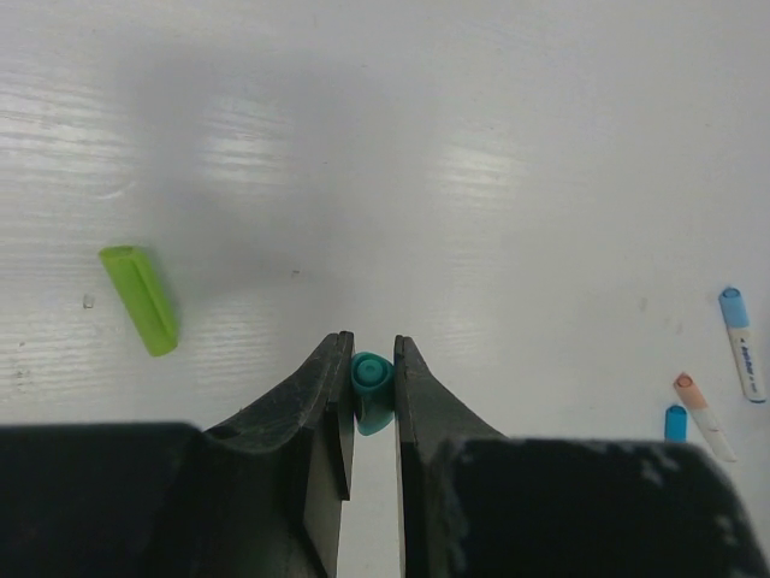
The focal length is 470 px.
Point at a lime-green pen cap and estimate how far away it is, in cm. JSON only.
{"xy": [126, 264], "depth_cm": 16.2}
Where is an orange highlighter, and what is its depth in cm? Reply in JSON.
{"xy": [691, 396], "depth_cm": 33.1}
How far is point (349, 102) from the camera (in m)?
0.183
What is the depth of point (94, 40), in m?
0.146
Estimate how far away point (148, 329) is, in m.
0.171
